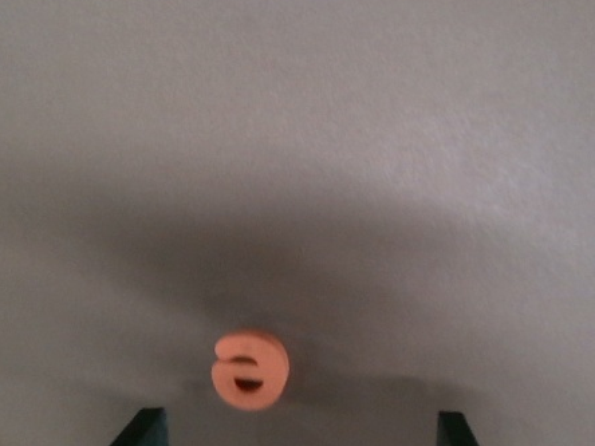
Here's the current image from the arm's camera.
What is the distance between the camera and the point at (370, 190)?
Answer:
approx. 172 millimeters
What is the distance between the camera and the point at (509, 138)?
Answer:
approx. 164 millimeters
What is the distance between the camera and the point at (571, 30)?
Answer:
approx. 160 millimeters
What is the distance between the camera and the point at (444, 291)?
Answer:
approx. 170 millimeters
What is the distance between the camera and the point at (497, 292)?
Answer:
approx. 167 millimeters
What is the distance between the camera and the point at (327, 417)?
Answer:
approx. 178 millimeters
